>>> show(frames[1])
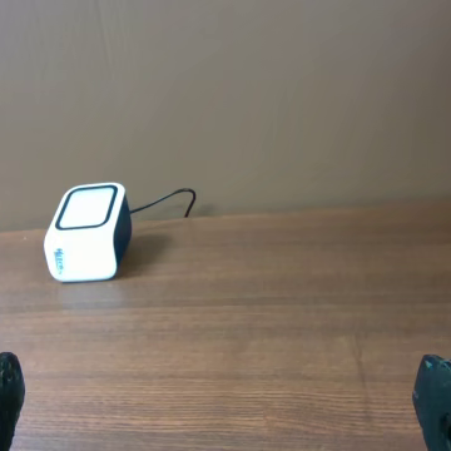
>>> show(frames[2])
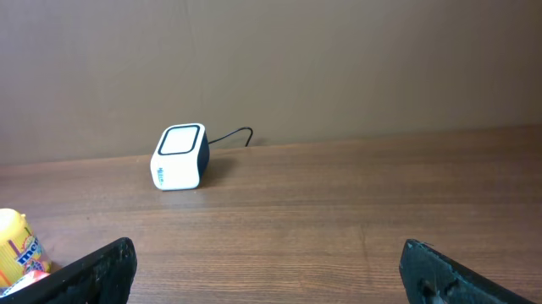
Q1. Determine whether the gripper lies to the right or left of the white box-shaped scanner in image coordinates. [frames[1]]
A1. Right.

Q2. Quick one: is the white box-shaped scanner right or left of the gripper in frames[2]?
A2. Left.

